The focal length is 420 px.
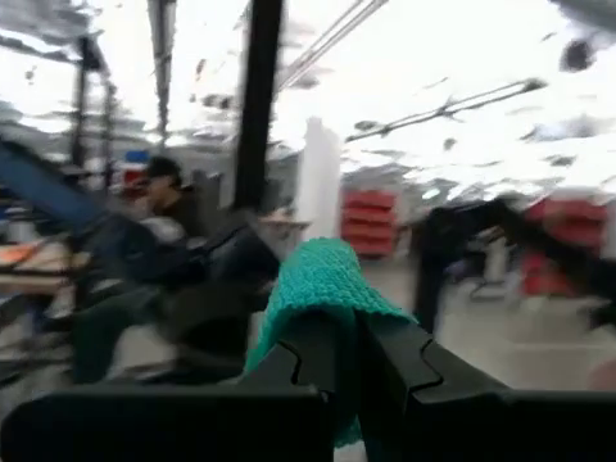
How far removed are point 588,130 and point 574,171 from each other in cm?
40.7

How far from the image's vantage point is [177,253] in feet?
1.242

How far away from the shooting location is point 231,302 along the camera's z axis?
354 millimetres

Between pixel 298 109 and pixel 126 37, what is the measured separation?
1839 mm

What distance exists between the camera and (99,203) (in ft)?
1.251

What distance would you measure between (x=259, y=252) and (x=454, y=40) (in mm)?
4281

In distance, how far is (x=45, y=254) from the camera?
2.038m

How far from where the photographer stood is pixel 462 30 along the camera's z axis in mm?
3916

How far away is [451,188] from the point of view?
185.03 inches

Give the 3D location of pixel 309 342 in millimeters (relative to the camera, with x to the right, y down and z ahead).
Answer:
(0, 19, 72)

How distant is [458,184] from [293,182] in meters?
1.883

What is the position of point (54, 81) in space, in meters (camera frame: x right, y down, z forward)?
(-2.346, -1.383, 3.786)

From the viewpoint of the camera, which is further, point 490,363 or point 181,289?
point 490,363

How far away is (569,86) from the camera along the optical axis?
3880mm

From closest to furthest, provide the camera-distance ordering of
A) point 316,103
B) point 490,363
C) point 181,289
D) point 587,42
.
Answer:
point 181,289, point 490,363, point 587,42, point 316,103

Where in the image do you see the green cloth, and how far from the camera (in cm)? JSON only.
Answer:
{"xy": [325, 289], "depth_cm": 8.8}

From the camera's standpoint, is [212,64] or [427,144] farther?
[427,144]

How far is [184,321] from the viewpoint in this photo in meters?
0.347
